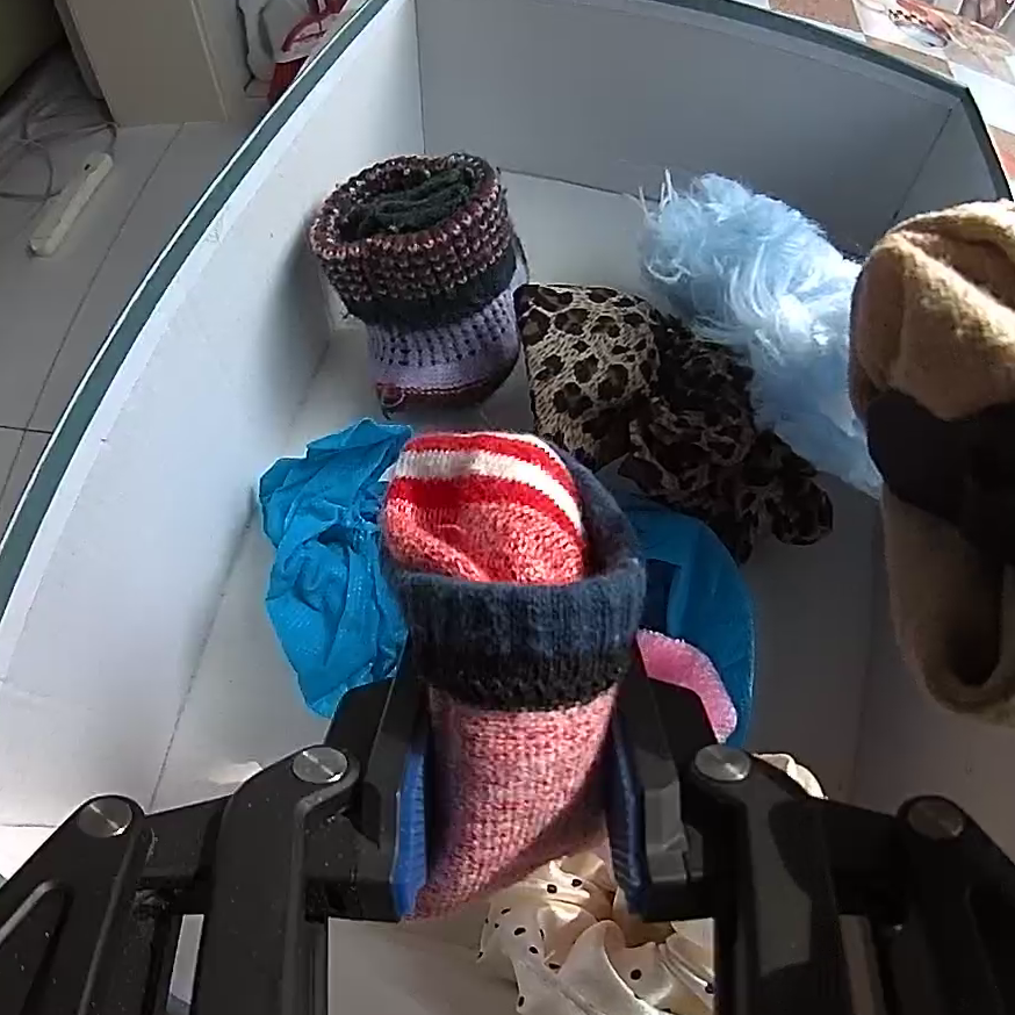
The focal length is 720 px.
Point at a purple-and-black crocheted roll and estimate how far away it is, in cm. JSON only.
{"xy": [426, 286], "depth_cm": 18.7}
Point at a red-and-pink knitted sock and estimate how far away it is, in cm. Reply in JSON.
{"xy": [508, 646], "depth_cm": 8.1}
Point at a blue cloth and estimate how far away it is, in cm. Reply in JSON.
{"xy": [328, 553], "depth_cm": 18.1}
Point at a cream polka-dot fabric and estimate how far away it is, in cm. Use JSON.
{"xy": [606, 971], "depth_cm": 10.7}
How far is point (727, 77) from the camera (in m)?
0.220
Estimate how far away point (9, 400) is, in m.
0.863
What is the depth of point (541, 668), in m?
0.081
